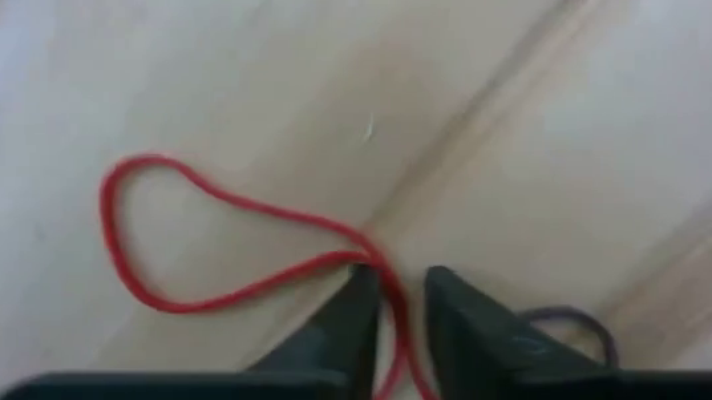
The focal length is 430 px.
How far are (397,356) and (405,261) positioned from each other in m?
0.03

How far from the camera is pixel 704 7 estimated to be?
91mm

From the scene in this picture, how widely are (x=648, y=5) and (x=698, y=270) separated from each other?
6.1 cm

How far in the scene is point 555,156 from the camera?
99 millimetres

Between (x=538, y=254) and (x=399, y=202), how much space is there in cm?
3.6

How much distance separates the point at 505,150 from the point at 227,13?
0.240ft

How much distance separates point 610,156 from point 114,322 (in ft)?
0.44

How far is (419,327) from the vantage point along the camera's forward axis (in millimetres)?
108

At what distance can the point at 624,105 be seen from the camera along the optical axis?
3.77 inches

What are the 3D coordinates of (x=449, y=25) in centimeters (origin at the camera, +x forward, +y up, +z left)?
(9.8, 3.9, -2.1)

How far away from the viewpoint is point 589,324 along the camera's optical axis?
0.337 ft

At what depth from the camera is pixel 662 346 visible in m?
0.10

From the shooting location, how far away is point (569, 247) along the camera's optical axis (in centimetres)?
10.1

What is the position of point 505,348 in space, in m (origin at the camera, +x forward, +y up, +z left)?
(0.064, -0.022, -0.022)

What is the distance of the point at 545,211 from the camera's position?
0.330ft

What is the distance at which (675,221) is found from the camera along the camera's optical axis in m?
0.10

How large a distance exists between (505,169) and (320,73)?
49mm

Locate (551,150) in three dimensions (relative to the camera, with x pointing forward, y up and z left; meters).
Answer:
(0.099, 0.011, -0.045)
